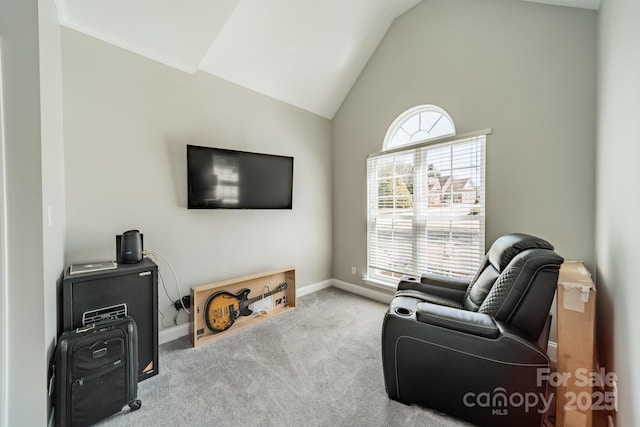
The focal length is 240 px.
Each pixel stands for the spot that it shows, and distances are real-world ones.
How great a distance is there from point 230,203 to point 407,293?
203cm

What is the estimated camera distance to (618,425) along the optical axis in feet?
3.90

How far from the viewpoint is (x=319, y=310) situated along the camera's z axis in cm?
304

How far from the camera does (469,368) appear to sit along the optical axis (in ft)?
4.50

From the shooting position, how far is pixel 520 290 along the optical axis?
1361 millimetres

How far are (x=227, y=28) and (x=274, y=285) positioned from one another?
284 cm

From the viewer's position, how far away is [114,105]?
207 cm

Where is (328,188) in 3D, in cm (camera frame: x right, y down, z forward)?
(14, -41, 390)

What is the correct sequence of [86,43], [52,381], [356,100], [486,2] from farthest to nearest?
[356,100] > [486,2] > [86,43] > [52,381]

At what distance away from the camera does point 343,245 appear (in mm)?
3830

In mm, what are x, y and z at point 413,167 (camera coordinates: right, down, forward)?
(1165, -573, 2982)

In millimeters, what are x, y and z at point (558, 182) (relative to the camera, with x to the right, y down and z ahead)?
(2050, -266, 2057)

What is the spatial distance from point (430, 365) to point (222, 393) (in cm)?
143

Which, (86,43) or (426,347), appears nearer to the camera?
(426,347)

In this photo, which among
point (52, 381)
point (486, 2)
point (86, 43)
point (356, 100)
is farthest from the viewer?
point (356, 100)

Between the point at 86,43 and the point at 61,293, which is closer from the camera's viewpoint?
the point at 61,293

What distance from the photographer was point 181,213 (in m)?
2.45

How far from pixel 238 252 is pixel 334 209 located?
1710 millimetres

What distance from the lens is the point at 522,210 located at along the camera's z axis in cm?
223

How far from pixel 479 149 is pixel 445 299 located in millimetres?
1550

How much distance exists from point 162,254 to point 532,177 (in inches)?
140

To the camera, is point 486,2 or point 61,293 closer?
point 61,293

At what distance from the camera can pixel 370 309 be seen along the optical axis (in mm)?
3084
